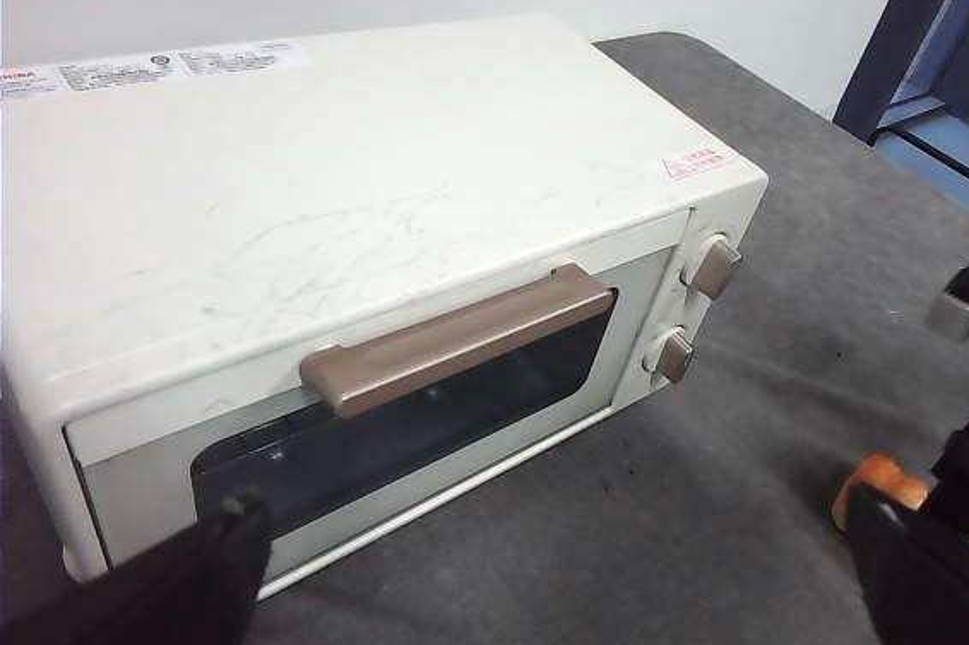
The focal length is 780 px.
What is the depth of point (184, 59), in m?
0.392
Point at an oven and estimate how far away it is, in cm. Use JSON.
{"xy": [344, 221], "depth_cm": 32.4}
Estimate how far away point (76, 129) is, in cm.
33.1
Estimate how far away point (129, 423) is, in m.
0.251
